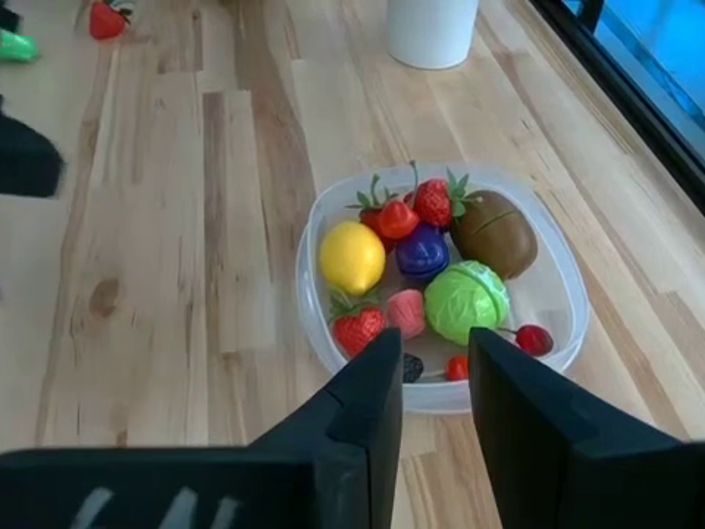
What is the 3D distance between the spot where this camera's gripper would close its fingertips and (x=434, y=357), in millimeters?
205

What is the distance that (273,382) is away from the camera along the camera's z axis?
0.977ft

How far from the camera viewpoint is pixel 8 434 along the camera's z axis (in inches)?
11.01

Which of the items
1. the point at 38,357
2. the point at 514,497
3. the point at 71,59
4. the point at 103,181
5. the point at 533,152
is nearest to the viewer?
the point at 514,497

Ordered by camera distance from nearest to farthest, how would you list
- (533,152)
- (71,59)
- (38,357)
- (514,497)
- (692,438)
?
(514,497)
(692,438)
(38,357)
(533,152)
(71,59)

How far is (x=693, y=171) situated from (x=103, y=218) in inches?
19.28

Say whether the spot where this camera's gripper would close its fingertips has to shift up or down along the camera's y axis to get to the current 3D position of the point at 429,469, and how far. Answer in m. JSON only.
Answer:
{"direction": "down", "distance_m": 0.097}

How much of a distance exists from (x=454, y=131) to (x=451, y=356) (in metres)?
0.236

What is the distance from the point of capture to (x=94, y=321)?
1.060ft

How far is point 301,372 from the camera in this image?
30.2cm

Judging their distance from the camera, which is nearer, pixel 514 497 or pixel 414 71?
pixel 514 497

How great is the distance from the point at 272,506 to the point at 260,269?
31.7cm

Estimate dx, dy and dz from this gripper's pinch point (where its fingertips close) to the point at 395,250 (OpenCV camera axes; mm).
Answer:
(10, -29, 216)

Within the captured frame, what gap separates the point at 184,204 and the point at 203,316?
0.345ft

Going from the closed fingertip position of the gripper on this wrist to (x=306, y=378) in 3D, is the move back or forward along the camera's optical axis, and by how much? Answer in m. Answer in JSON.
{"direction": "forward", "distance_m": 0.191}

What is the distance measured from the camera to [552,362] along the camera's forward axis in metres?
0.294

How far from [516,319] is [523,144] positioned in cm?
19.5

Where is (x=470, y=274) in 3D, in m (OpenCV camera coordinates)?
(0.073, 0.006, 0.287)

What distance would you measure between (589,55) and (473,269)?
378 mm

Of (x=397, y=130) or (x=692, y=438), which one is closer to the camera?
(x=692, y=438)

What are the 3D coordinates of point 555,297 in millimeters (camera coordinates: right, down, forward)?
(148, 24, 334)

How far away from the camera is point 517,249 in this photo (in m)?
0.300

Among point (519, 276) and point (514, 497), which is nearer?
point (514, 497)

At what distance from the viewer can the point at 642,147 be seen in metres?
0.438

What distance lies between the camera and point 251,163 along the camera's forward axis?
415 mm

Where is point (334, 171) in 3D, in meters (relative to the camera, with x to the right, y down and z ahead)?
(-0.015, -0.079, 0.411)

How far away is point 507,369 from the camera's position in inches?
3.15
